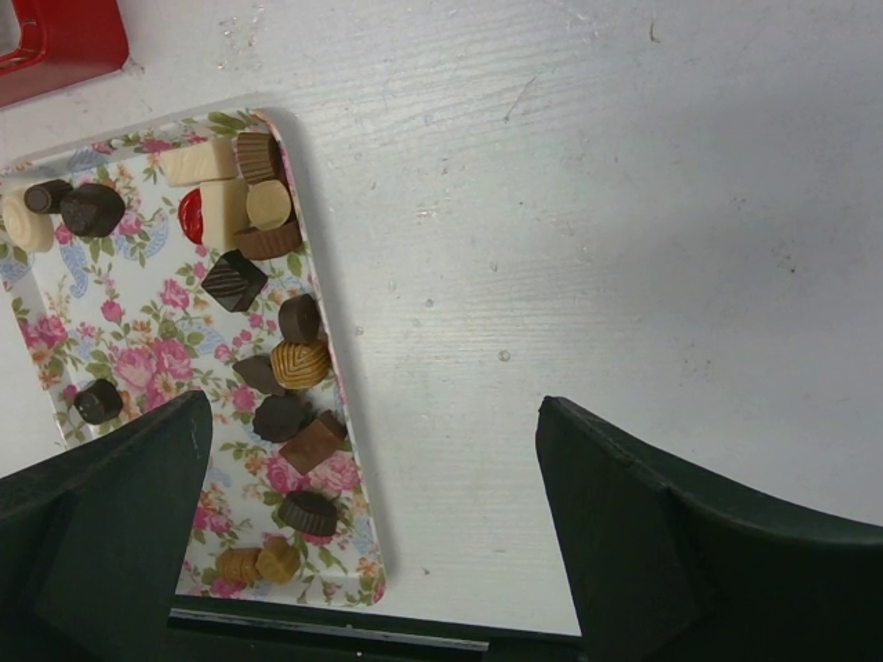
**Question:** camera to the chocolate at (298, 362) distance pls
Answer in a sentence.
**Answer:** The chocolate at (298, 362) sits 31.9 centimeters from the camera.

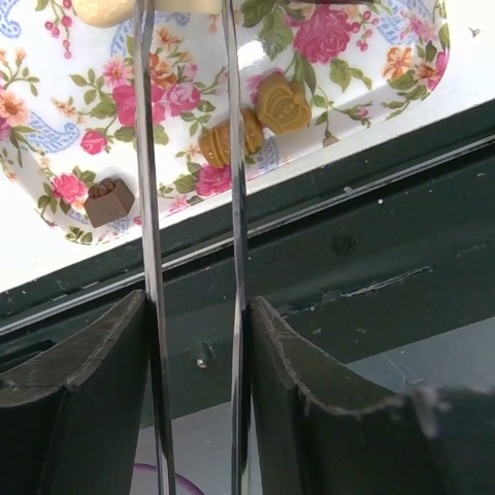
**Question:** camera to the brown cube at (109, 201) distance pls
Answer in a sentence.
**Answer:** The brown cube at (109, 201) sits 22.9 centimeters from the camera.

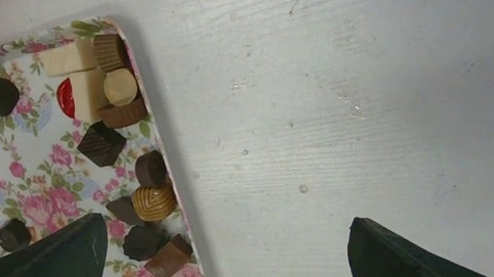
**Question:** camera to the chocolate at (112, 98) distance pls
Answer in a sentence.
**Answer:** The chocolate at (112, 98) sits 30.0 centimeters from the camera.

